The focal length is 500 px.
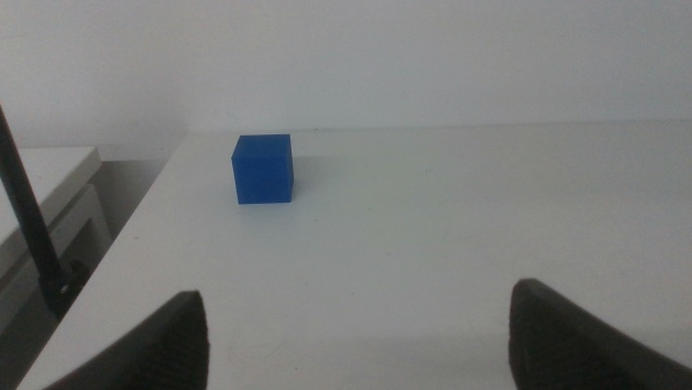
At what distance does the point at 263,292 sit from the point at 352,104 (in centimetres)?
33.0

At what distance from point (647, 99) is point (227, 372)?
0.596 metres

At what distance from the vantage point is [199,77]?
62.8 centimetres

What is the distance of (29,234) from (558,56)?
23.56 inches

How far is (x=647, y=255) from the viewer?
0.399m

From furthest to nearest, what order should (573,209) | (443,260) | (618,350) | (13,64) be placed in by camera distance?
(13,64) → (573,209) → (443,260) → (618,350)

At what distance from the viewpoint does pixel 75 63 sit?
622mm

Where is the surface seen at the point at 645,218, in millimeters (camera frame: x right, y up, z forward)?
(267, -21, 443)

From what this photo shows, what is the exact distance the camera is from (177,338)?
99 mm

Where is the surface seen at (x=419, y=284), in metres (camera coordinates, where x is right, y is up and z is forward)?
(0.056, -0.069, 0.380)

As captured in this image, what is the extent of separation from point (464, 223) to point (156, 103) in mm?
426

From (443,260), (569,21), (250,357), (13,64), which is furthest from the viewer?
(13,64)

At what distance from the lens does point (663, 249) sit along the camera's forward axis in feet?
1.323

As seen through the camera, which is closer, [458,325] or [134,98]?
[458,325]

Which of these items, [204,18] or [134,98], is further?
[134,98]

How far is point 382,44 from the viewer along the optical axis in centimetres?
60.1

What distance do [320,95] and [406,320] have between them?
366 mm

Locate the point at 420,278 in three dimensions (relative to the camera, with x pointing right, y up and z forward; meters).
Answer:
(0.058, -0.065, 0.387)

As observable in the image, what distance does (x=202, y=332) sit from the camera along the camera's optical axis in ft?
0.377

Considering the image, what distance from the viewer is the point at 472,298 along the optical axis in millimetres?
365

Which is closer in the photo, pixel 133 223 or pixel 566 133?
pixel 133 223

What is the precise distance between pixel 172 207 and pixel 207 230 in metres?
0.066

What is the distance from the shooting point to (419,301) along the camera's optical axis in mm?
364
